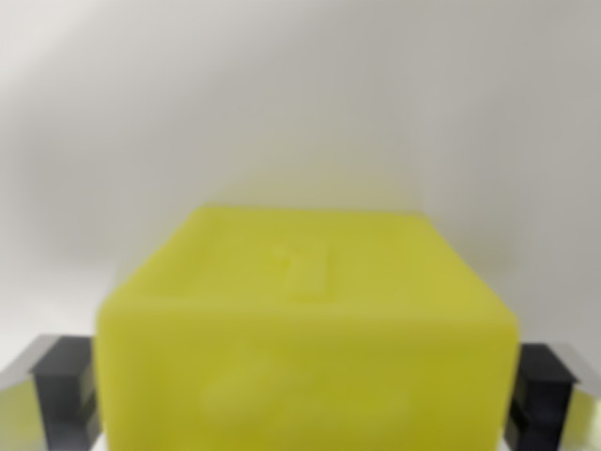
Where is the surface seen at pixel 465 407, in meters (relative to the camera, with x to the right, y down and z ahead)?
(0.021, 0.025, 0.065)

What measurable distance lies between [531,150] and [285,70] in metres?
0.05

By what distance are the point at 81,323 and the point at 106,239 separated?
23mm

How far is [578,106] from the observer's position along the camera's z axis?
9.9 cm

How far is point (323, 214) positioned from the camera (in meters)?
0.10

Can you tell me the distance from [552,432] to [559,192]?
0.05 m

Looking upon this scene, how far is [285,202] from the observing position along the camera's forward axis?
0.10 meters

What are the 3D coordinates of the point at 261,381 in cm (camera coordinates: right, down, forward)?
(-0.6, 2.1, 6.3)

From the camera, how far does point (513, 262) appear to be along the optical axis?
0.11 metres

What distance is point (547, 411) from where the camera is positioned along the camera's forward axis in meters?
0.09

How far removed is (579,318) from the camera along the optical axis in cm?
11.4

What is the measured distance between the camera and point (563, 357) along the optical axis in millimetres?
96

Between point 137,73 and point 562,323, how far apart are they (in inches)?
4.38

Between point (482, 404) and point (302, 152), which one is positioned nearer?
point (482, 404)

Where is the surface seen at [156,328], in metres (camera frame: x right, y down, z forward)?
(-0.019, 0.013, 0.059)

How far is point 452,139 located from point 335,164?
0.03m

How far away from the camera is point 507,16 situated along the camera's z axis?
0.09 metres

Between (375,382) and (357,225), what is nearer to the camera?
(375,382)

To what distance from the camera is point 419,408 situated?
0.07m

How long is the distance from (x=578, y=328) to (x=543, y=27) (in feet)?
0.23

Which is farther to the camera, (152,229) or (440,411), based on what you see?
(152,229)
